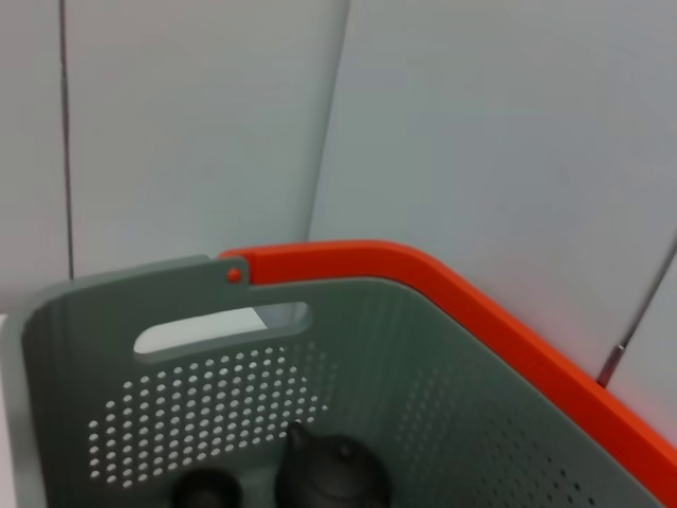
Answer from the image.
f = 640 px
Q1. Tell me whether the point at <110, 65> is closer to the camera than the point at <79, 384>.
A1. No

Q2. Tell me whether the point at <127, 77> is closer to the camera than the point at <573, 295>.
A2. No

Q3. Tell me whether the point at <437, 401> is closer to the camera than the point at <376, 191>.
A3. Yes

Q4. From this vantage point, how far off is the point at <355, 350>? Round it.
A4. 0.44 m

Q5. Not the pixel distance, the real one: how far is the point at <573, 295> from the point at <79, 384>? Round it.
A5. 0.28 m

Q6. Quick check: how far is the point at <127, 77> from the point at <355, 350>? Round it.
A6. 0.29 m

